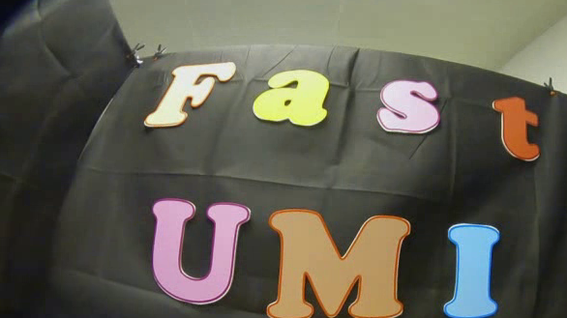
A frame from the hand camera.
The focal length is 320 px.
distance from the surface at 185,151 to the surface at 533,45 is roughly 2.08 m
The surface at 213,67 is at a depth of 1.06 m.
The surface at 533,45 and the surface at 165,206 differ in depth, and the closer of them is the surface at 165,206.
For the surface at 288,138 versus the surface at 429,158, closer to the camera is the surface at 429,158.
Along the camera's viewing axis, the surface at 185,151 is 0.90 m out.
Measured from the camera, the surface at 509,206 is 0.62 m away.
